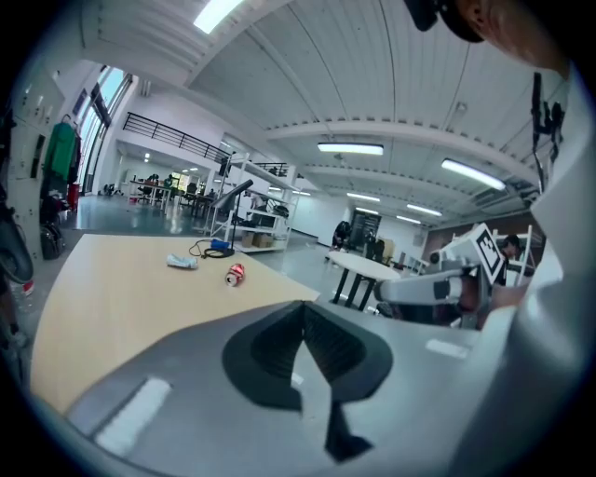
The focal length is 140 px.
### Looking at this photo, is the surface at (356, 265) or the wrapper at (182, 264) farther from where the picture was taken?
surface at (356, 265)

